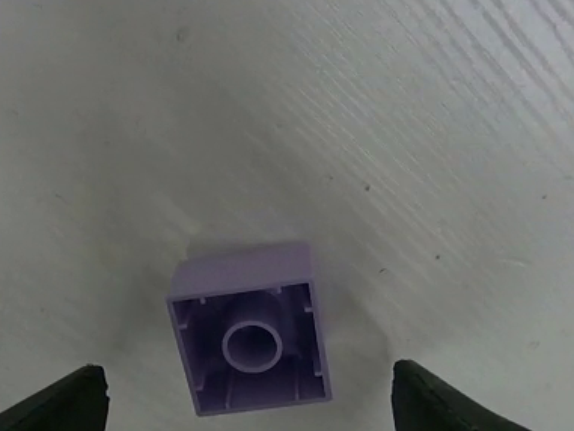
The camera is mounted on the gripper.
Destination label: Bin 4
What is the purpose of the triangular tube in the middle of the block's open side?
The tube in the middle of the block's open side is round, not triangular.
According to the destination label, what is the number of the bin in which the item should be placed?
Bin 4
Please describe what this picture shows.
The picture shows a hollow purple toy block with a round tube inside it, resting on a pale, streaked surface between two dark gripper fingers.
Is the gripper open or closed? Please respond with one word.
Open
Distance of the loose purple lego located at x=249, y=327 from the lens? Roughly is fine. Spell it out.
five inches
